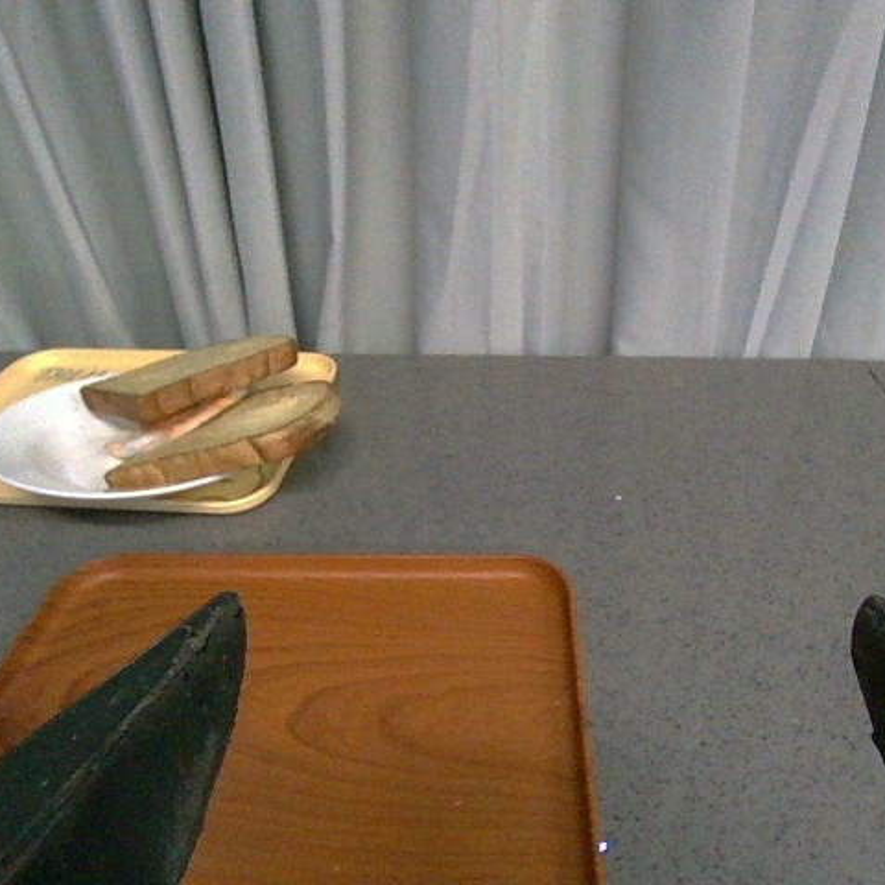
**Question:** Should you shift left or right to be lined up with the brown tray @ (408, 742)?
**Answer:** left

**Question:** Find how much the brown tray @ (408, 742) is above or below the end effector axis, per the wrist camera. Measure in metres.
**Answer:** down by 0.227

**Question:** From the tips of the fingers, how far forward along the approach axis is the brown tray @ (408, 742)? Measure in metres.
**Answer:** 0.158

